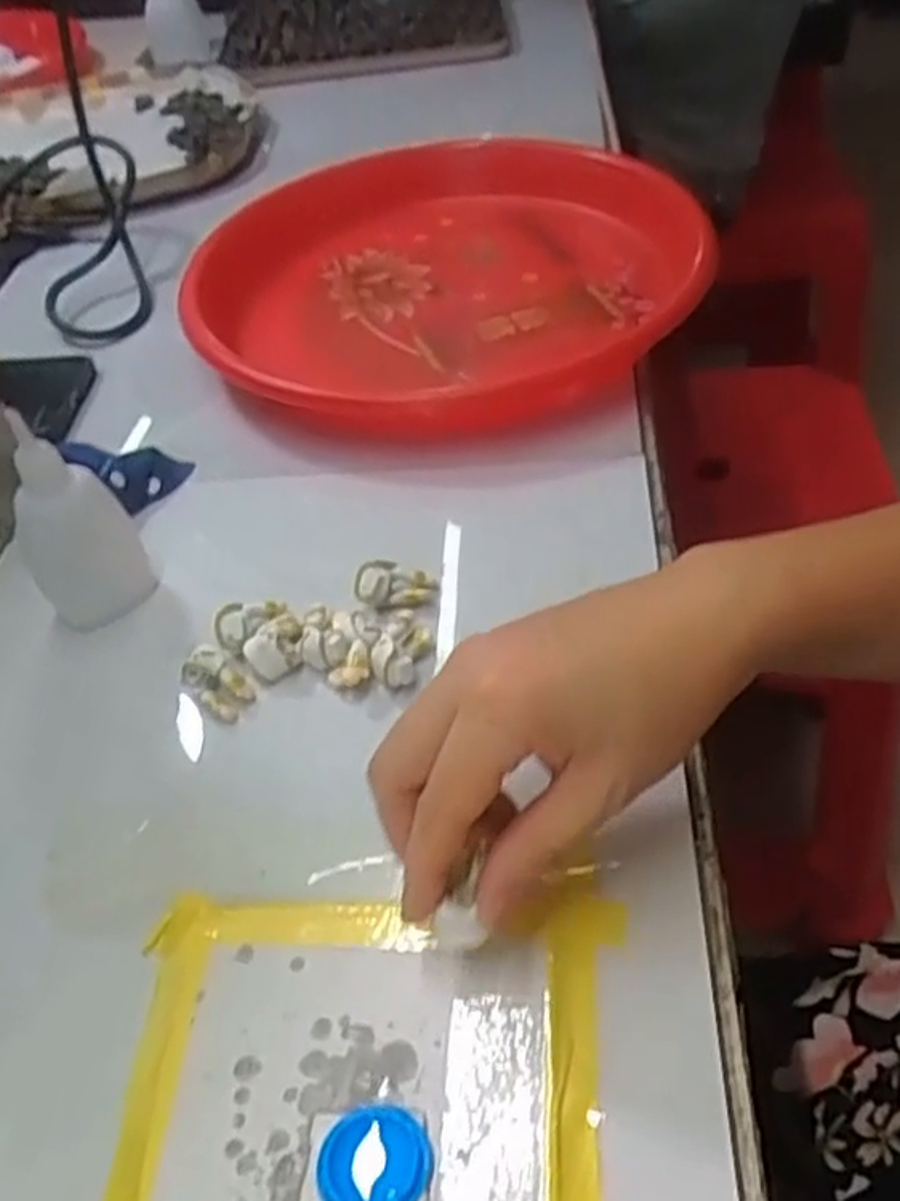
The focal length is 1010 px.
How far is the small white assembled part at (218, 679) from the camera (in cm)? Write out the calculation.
Edges: (188, 655), (246, 710)
Real span ≈ 3.0 cm
Apparent span = √((246 - 188)² + (710 - 655)²) = 80 px
Depth = focal length · real span / apparent span = 1010 · 3.0 / 80 = 37.9 cm
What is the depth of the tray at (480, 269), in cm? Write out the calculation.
Edges: (178, 314), (717, 263)
Real span ≈ 30.1 cm
Apparent span = √((717 - 178)² + (314 - 263)²) = 541 px
Depth = focal length · real span / apparent span = 1010 · 30.1 / 541 = 56.2 cm
